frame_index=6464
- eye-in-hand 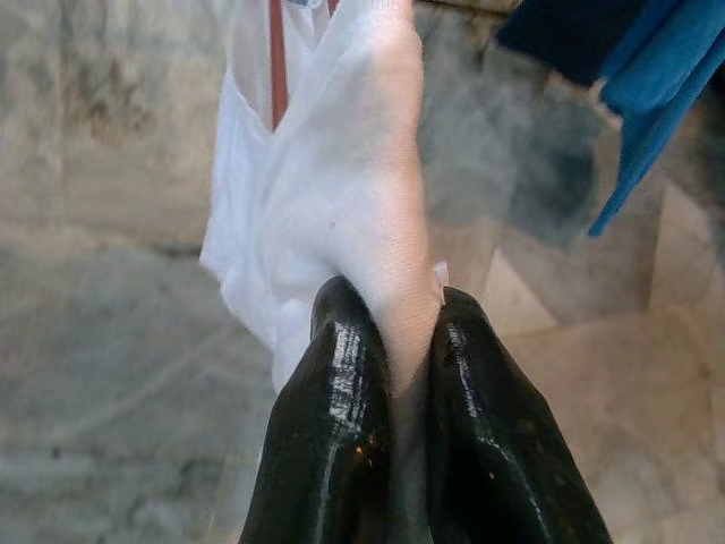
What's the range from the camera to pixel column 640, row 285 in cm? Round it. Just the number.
87
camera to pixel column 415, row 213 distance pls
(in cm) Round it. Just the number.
8
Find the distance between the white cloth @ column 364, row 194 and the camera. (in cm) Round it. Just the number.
8
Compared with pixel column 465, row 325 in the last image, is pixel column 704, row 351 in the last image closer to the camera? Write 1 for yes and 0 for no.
0
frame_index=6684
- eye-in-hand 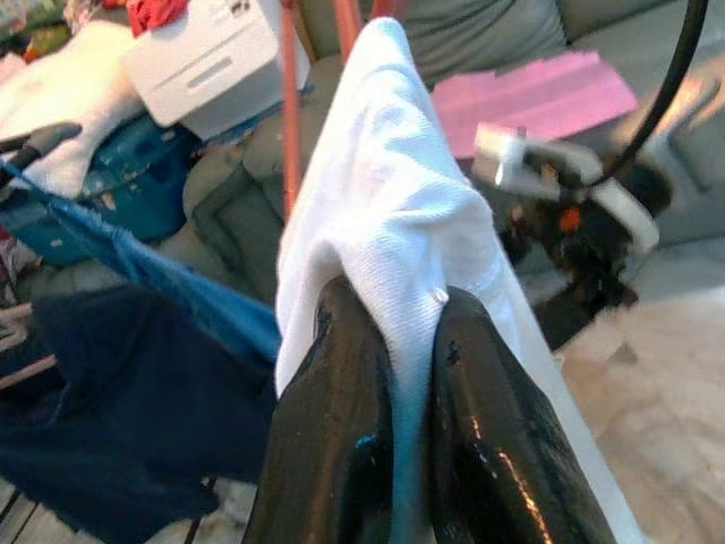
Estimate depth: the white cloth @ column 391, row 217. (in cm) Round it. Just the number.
8
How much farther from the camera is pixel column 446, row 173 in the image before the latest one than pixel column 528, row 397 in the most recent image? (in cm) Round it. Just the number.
81
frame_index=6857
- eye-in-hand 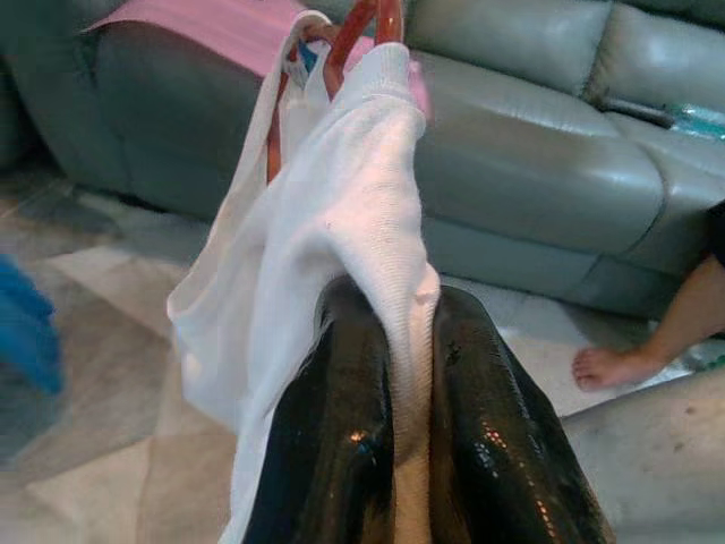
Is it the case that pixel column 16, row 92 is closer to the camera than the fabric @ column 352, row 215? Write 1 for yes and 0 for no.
0
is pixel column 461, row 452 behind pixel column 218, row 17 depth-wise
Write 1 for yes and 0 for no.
0
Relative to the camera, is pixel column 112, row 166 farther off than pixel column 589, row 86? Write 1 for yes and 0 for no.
0
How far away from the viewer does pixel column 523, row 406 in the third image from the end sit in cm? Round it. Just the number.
6
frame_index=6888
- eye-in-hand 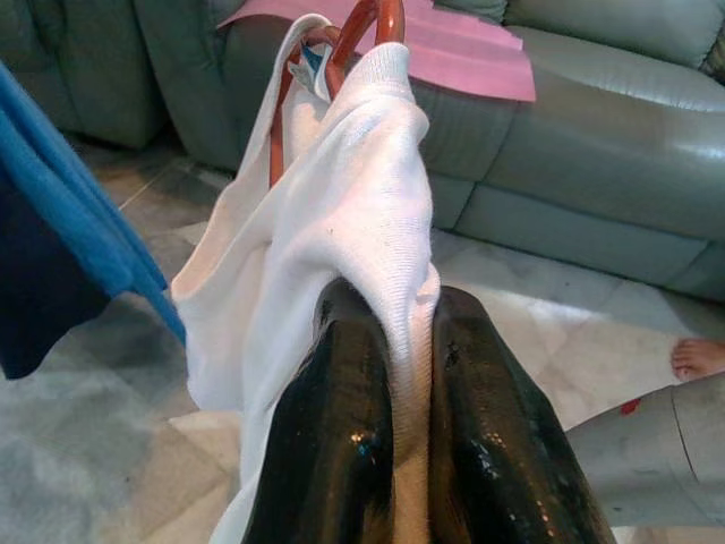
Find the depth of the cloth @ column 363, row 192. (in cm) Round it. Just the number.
10
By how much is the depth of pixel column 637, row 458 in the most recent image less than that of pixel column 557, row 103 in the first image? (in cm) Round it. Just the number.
66
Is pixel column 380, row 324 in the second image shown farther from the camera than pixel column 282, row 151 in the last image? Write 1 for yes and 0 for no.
0
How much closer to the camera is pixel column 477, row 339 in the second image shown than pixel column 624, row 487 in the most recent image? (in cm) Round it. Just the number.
28
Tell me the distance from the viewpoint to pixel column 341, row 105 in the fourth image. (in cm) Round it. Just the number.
13
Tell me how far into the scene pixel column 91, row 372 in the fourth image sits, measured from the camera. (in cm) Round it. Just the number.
85
